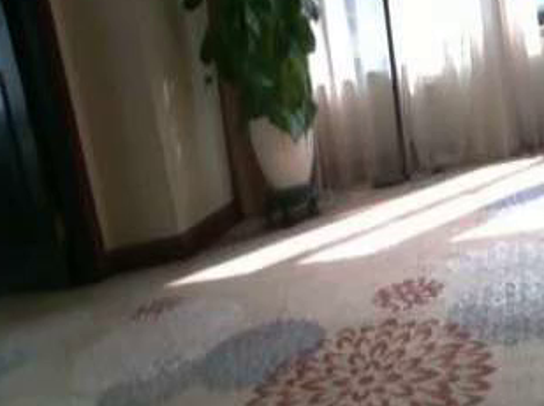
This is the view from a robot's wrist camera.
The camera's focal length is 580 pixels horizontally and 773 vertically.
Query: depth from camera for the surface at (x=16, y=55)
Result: 9.0 ft.
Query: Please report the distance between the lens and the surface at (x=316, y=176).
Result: 10.5 ft.
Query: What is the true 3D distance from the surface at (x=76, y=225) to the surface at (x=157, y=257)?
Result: 1.3 ft.
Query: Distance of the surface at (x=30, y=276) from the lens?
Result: 9.7 ft.
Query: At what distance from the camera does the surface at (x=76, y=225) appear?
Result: 9.3 ft.
